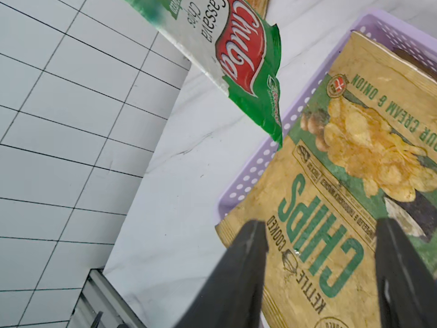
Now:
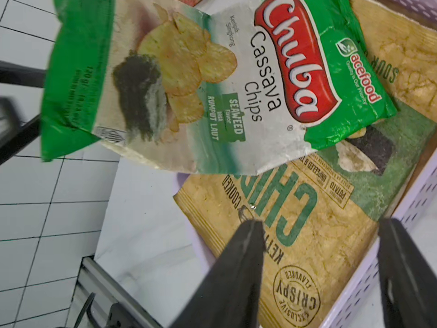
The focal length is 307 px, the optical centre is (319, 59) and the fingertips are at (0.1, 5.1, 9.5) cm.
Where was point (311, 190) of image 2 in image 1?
[359, 245]
